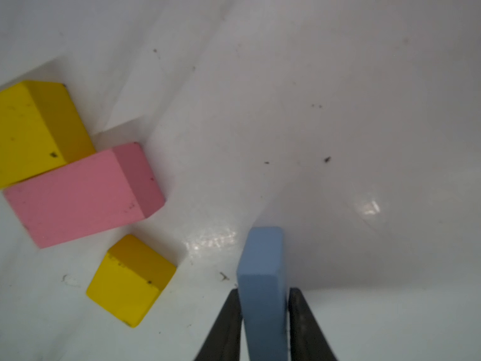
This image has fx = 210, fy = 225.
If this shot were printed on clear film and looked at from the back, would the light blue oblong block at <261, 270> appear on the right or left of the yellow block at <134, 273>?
Left.
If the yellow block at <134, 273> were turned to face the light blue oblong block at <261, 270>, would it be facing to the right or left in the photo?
Right.
